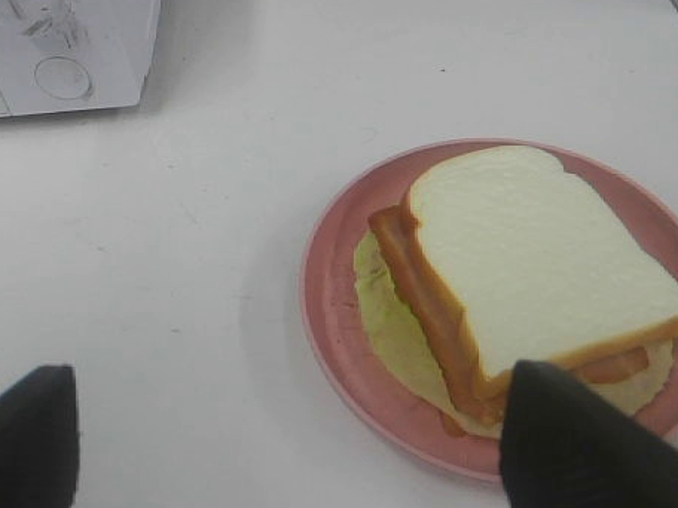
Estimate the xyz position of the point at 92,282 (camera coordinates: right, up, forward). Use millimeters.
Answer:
(-148, -18, 440)

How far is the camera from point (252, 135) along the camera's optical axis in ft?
1.680

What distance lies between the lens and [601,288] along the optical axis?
1.177ft

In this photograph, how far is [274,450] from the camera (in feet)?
1.225

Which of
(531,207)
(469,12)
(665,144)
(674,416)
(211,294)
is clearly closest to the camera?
(674,416)

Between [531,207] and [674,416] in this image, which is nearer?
[674,416]

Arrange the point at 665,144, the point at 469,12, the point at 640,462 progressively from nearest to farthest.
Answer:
1. the point at 640,462
2. the point at 665,144
3. the point at 469,12

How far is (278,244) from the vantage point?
0.452 meters

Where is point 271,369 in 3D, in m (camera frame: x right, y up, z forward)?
(-0.036, -0.062, 0.401)

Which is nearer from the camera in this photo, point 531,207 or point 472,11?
point 531,207

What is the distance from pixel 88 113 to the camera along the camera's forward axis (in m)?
0.535

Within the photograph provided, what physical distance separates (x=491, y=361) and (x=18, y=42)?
351 mm

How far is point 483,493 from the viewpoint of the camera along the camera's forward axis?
1.166 ft

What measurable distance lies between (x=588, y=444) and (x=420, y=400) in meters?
0.284

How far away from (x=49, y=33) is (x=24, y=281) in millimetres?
158

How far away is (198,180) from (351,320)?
15.5cm

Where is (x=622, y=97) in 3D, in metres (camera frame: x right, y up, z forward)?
(0.192, 0.107, 0.521)

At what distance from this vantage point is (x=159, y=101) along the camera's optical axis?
53.9cm

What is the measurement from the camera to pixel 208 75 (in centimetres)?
55.5

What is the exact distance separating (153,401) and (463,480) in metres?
0.161

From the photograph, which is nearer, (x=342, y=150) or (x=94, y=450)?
(x=94, y=450)

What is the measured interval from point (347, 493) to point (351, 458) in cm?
1.7

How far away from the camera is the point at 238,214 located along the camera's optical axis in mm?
467
